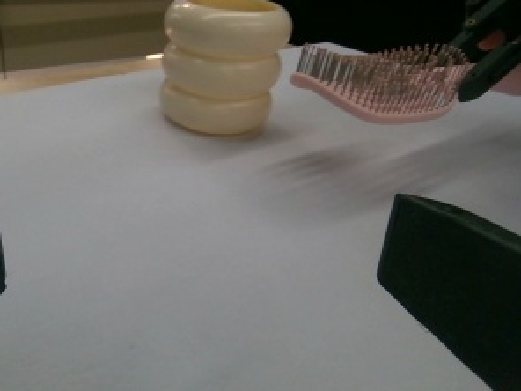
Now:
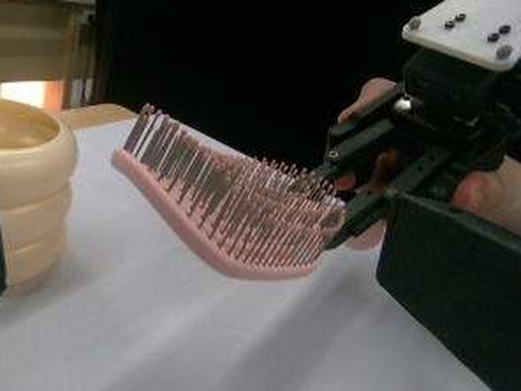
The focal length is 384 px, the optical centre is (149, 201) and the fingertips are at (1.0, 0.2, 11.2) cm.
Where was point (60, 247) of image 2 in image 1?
[266, 111]
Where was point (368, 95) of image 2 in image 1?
out of view
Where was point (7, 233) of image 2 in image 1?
[232, 86]
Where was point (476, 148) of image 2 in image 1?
out of view
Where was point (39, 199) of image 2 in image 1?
[259, 59]
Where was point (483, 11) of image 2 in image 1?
out of view
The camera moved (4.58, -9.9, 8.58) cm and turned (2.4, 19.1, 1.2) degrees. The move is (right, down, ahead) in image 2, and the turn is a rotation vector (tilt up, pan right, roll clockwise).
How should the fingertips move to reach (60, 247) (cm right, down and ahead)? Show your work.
In image 1: (266, 111)
Lens distortion: small
Corrected for the turn = (266, 111) rotated by (-2.4, -19.1, -1.2) degrees = (132, 130)
Disparity in y = 130 − 247 = -117 px
Pixels from centre = 130 − 201 = -71 px
Depth = (focal length × move down − pixels from centre × move ahead) ÷ disparity = (384 × (-9.9) − (-71) × 8.58) ÷ (-117) = (-3801.6 − (-609.18)) ÷ (-117) = -3192.42 ÷ (-117) = 27.3 cm
Right of the camera = (x − centre x) × depth ÷ focal length = (60 − 149) × 27.3 ÷ 384 = -6.3 cm
Down from the camera = (y − centre y) × depth ÷ focal length = (247 − 201) × 27.3 ÷ 384 = 3.3 cm
Offset = (right, down, depth) − fingertips = (-6.3, 3.3, 27.3) − (1.0, 0.2, 11.2) = (-7.3, 3.1, 16.1) cm
Would closing now pinch that exact spot? no
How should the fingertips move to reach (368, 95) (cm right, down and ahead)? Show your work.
In image 1: out of view, so can't triangulate
Estimated depth ≈ 26.4 cm
Right of the camera = (x − centre x) × depth ÷ focal length = (368 − 149) × 26.4 ÷ 384 = 15.1 cm
Down from the camera = (y − centre y) × depth ÷ focal length = (95 − 201) × 26.4 ÷ 384 = -7.3 cm
Offset = (right, down, depth) − fingertips = (15.1, -7.3, 26.4) − (1.0, 0.2, 11.2) = (14.1, -7.5, 15.2) cm
Would closing now pinch that exact spot? no
